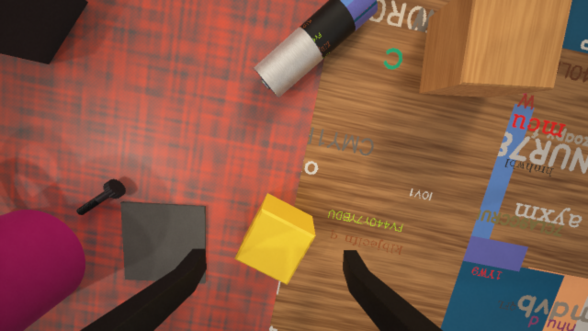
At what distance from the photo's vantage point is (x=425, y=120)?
164 millimetres

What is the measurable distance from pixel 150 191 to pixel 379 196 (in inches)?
5.82

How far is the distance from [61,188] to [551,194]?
315 millimetres

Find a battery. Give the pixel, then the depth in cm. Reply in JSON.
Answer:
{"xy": [312, 42], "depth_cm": 13.7}

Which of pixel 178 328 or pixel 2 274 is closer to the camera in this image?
pixel 2 274

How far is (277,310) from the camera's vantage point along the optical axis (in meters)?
0.186

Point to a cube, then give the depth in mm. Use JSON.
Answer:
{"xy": [493, 47], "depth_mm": 117}

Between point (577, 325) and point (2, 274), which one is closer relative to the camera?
point (2, 274)

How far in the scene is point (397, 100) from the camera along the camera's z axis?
0.533 feet

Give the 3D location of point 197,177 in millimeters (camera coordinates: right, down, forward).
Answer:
(-62, 8, 171)

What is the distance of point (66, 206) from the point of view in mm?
174

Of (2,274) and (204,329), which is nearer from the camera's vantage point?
(2,274)

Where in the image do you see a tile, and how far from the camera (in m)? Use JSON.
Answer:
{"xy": [160, 237], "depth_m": 0.175}

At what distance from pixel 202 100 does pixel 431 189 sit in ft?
0.504

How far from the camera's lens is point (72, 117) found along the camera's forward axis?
165 mm

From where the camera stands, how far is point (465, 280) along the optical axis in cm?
18.2

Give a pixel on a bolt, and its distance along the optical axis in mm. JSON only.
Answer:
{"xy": [111, 190], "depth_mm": 160}

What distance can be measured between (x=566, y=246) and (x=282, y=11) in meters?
0.236

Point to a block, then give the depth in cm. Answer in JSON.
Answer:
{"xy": [277, 239], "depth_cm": 14.3}

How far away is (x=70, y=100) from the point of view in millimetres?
163

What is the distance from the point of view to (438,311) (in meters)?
0.185

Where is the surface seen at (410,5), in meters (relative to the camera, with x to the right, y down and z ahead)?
(0.067, -0.091, 0.154)
